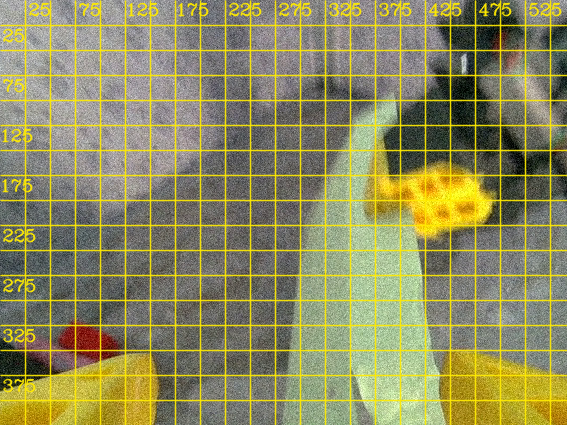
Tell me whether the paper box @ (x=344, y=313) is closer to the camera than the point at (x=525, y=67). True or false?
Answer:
false
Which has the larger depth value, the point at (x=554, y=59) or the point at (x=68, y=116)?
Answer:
the point at (x=68, y=116)
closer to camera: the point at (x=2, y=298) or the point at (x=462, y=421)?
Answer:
the point at (x=462, y=421)
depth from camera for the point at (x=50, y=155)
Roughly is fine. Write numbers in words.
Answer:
twenty-two inches
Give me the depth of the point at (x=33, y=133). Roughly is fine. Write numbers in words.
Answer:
twenty-one inches
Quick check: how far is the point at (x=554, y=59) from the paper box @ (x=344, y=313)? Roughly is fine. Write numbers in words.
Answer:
five inches
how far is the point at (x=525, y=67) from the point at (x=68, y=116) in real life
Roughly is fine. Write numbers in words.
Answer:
twenty-two inches
